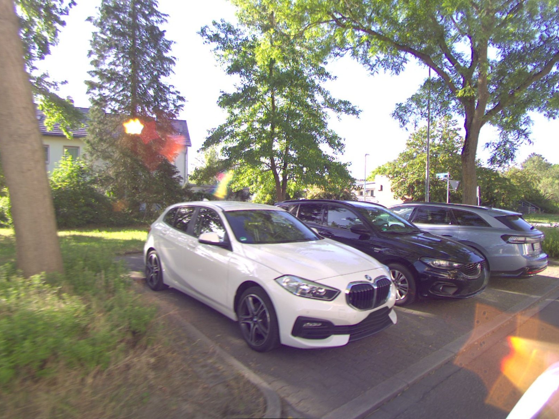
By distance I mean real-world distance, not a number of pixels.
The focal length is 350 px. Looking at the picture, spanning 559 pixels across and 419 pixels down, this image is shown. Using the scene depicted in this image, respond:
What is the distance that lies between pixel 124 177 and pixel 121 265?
11617mm

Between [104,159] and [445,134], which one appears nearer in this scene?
[104,159]

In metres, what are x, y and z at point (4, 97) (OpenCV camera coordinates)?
(-2.75, -1.07, 3.39)

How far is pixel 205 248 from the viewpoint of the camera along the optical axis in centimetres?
433

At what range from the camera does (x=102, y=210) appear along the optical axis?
53.1ft

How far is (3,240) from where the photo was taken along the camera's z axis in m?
10.5

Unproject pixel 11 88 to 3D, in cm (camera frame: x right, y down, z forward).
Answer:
(-269, -117, 340)

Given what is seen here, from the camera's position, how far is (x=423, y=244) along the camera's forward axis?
17.0ft

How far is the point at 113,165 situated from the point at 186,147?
12.7 metres

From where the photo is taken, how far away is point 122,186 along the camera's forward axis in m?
18.7

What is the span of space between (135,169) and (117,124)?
11.7 feet

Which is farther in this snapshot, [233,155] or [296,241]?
[233,155]

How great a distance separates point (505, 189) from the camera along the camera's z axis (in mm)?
36742

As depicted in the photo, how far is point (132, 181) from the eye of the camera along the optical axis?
16907mm

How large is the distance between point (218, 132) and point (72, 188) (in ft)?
24.5

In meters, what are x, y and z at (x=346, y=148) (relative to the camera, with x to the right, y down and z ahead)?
(3.86, -3.43, 20.21)

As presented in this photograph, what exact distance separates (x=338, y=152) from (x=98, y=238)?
1302 cm

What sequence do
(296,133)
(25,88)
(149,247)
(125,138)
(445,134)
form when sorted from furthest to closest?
1. (445,134)
2. (125,138)
3. (296,133)
4. (149,247)
5. (25,88)

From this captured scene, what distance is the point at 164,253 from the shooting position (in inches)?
205

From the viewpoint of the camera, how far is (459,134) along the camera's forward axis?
37.9 metres

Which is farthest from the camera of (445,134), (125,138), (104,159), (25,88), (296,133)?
(445,134)

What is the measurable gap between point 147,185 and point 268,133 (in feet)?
21.5

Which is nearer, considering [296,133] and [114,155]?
[296,133]
